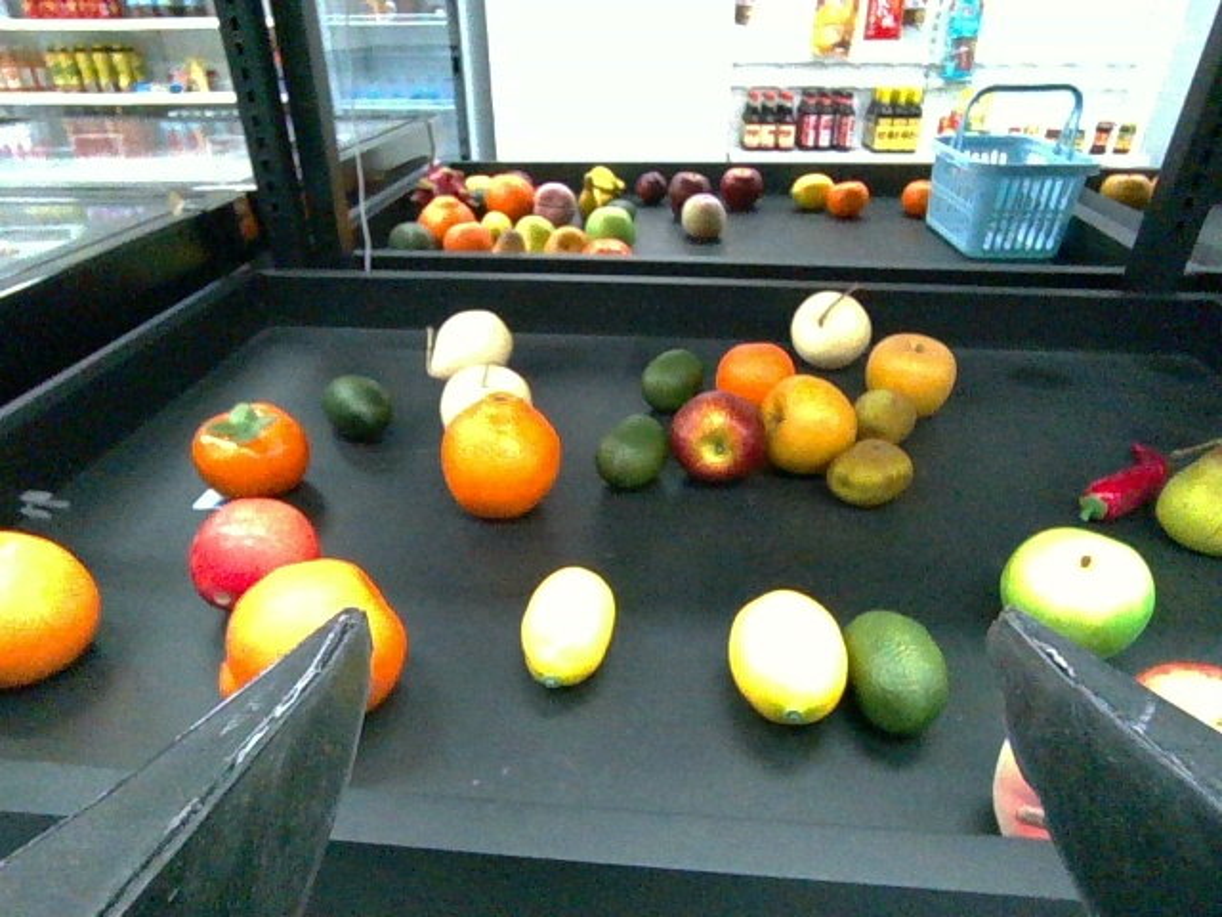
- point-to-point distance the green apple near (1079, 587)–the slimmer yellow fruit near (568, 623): 0.32 meters
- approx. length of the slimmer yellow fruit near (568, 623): 0.08 meters
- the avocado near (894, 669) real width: 0.06 meters
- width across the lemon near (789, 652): 0.07 meters
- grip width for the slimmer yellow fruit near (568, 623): 0.06 meters
